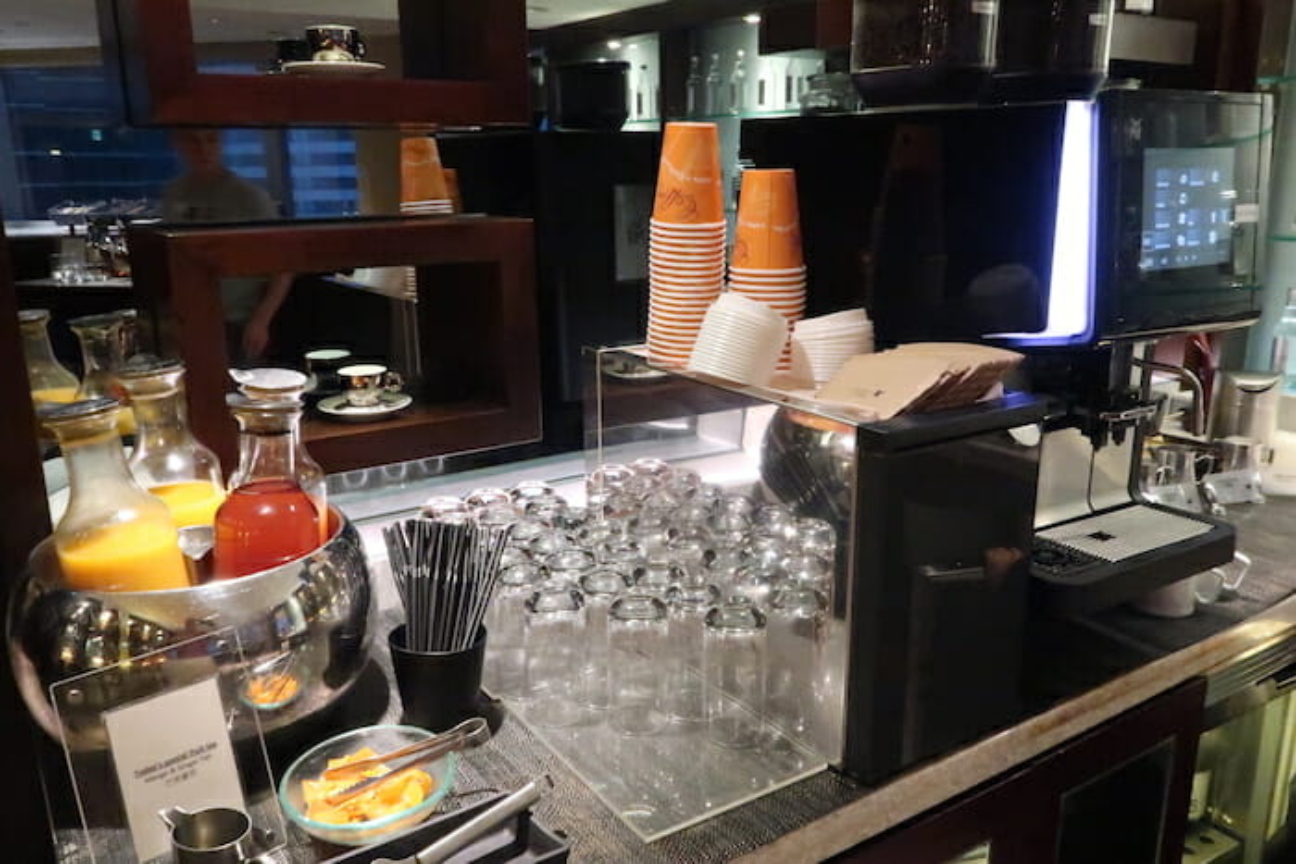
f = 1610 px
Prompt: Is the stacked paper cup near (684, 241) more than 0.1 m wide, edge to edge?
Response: no

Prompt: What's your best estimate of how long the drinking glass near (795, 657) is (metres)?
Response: 0.15 m

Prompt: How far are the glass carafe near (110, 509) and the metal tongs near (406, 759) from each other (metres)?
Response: 0.35 m

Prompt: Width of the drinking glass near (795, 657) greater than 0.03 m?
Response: yes

